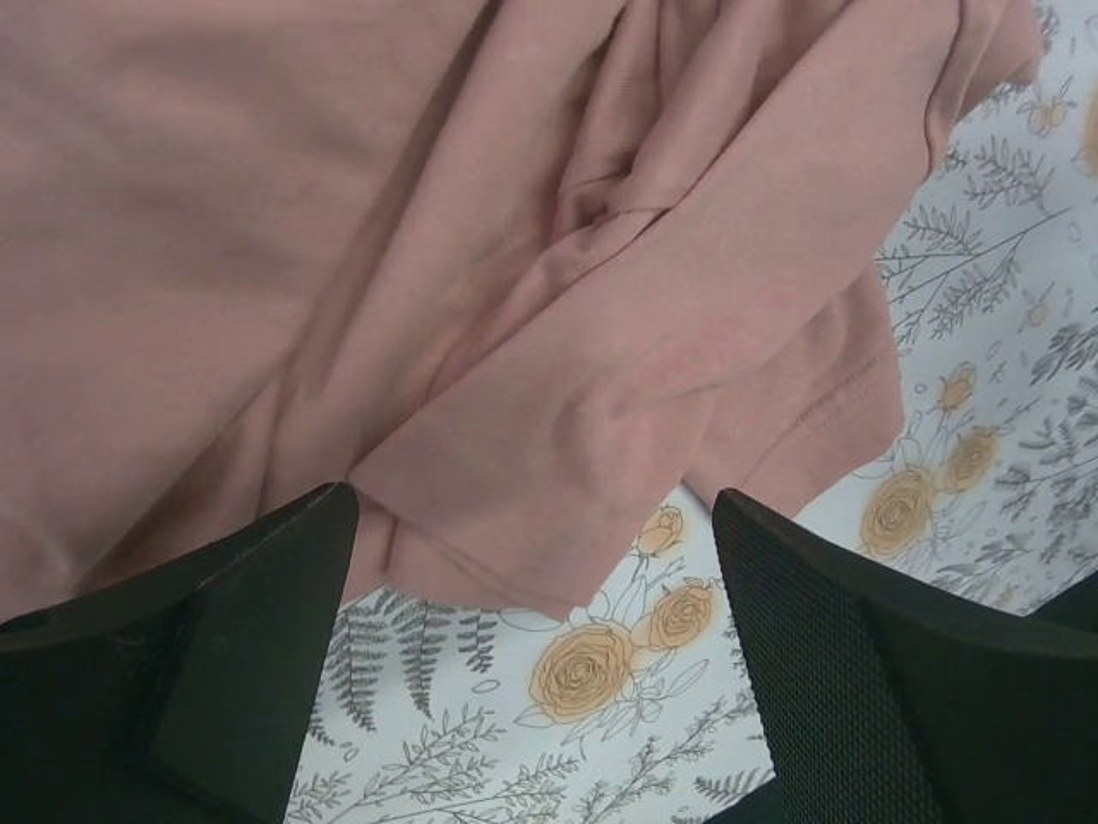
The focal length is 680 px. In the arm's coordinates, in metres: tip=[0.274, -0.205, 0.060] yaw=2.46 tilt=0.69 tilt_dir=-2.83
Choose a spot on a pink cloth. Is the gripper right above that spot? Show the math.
Pink cloth: pixel (498, 292)
Spot straight below the gripper: (488, 459)
Gap right in the image ≈ 0.011 m
Gap up in the image ≈ 0.039 m
Image right, in the arm's axes = (cos(yaw), sin(yaw)) = (cos(2.46), sin(2.46)) = (-0.777, 0.630)
Image up, in the arm's axes = (-sin(yaw), cos(yaw)) = (-0.630, -0.777)
Move = gap right · image right + gap up · image up = 0.011 · (-0.777, 0.630) + 0.039 · (-0.630, -0.777) = (-0.033, -0.023) m
New position = tip + move = (0.274, -0.205) + (-0.033, -0.023) = (0.241, -0.228) m
Distance to move = √((-0.033)² + (-0.023)²) = 0.040 m
Lined up (within 0.02 m)? 0.040 ≥ 0.02, so no
